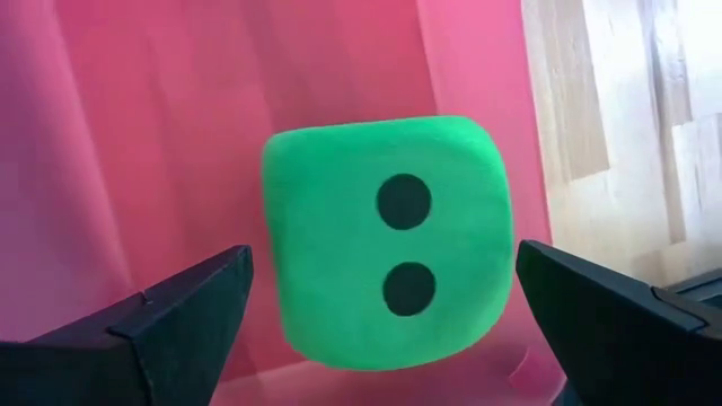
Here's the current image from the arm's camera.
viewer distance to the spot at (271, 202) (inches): 4.2
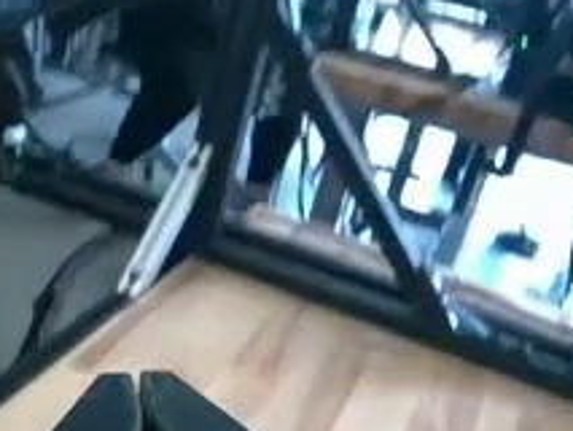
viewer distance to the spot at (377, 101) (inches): 70.2
